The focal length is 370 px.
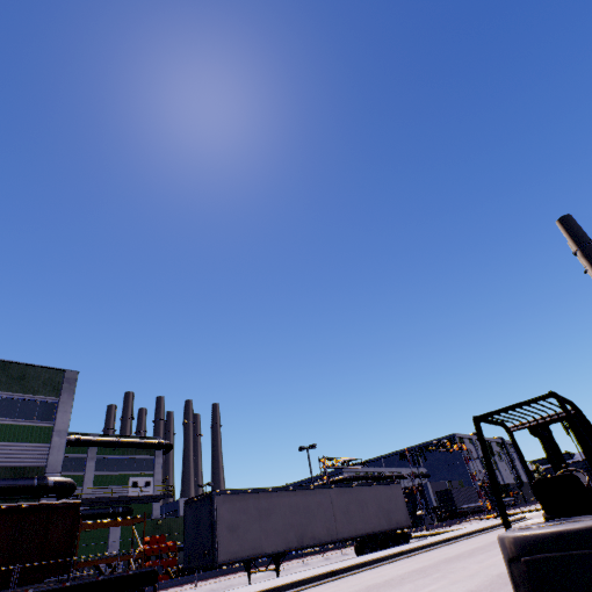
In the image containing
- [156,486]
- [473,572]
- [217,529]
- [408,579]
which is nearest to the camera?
[473,572]

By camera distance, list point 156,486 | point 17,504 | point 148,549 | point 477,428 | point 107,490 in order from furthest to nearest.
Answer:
point 156,486, point 107,490, point 148,549, point 17,504, point 477,428

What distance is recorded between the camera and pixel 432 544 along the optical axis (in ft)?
62.6

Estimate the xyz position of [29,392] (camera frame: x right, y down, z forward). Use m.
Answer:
(-19.25, 7.08, 26.69)

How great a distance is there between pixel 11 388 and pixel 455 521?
50511 mm

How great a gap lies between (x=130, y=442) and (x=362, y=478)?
42.4 m

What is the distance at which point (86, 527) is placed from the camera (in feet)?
86.5

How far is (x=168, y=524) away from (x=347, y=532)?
78.6 ft

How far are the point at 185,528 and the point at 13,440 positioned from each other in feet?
51.3

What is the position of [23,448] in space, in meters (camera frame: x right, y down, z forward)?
(-18.36, 10.36, 24.90)

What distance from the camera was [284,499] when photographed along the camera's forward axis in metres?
19.0

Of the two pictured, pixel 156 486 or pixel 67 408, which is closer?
pixel 67 408

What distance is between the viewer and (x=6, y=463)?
2388cm

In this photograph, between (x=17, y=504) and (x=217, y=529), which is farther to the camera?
(x=17, y=504)

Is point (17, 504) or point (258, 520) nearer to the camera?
point (258, 520)

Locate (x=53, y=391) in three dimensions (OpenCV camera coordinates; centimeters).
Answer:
(-1823, 729, 2784)

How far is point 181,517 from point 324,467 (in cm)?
1622

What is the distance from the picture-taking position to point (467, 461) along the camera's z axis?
163 ft

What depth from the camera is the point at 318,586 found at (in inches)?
489

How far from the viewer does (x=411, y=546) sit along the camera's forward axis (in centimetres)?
1907

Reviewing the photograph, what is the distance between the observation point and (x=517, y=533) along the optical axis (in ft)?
10.2

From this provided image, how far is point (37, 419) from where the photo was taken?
86.5 ft

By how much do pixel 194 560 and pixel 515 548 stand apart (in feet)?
57.0
